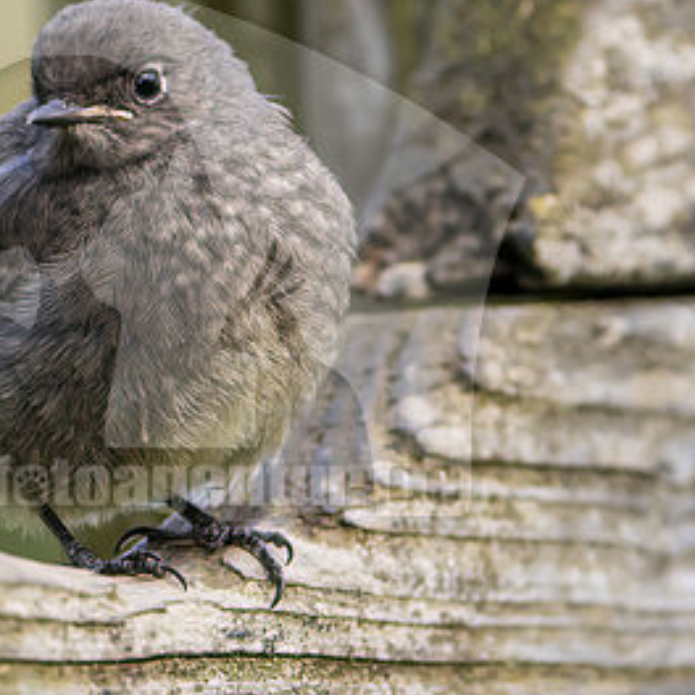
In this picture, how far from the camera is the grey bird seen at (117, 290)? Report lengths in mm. Looks like 342 millimetres.
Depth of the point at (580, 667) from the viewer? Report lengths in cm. About 33.4 centimetres.
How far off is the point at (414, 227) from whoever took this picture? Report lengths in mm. Roughly 359 millimetres from the viewpoint.
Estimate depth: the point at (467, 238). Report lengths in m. Its depth is about 0.352 metres.
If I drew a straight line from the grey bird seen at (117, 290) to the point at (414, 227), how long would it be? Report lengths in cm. The distance is about 4.7 centimetres.
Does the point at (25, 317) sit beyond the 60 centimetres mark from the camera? No.
